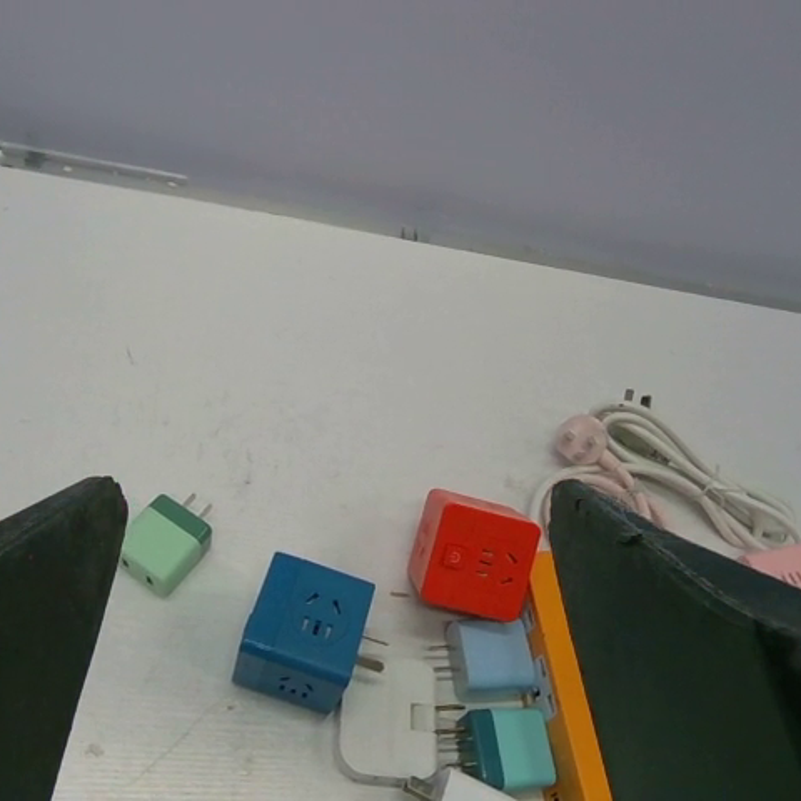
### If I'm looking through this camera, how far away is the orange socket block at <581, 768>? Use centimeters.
36.7 cm

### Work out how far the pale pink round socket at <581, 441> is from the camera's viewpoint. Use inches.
21.3 in

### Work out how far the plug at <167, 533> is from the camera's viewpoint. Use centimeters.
42.2 cm

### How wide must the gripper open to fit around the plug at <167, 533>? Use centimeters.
4.5 cm

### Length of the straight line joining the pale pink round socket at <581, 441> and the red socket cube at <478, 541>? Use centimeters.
17.1 cm

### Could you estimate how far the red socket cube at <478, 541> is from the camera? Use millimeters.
411 mm

